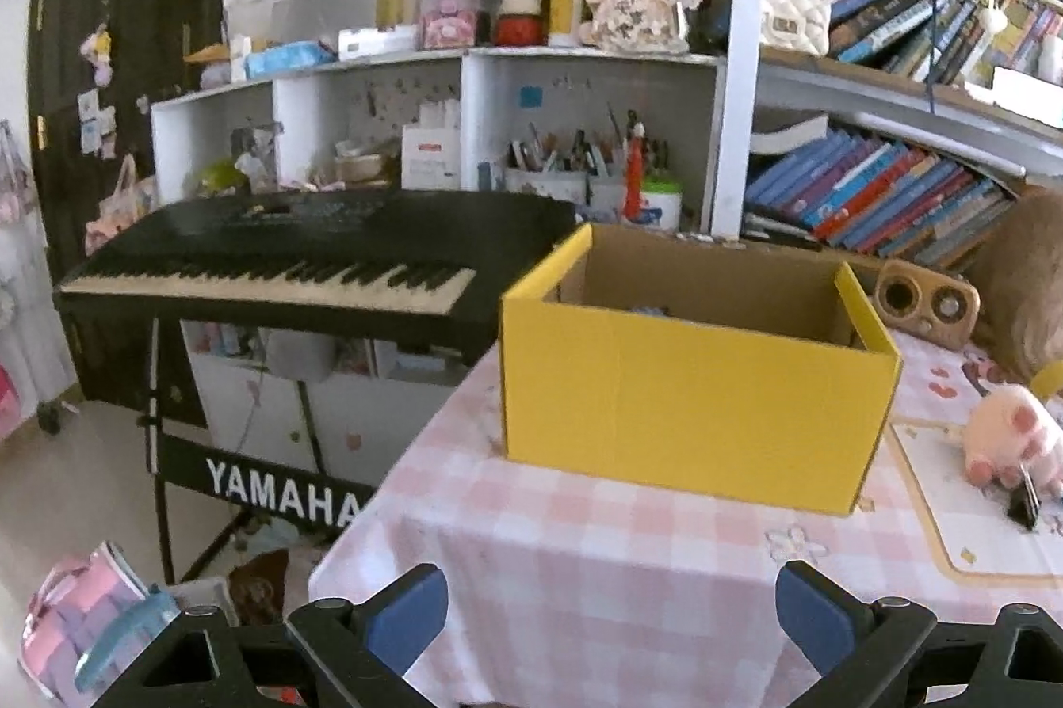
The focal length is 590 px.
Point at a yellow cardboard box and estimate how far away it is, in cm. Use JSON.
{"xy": [692, 413], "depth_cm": 35.0}
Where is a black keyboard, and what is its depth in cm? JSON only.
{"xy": [296, 262], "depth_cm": 70.3}
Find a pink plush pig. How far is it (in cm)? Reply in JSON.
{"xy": [1021, 440], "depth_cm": 37.2}
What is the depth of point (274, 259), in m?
0.713
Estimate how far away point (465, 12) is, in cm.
73.4
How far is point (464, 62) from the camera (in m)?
0.766
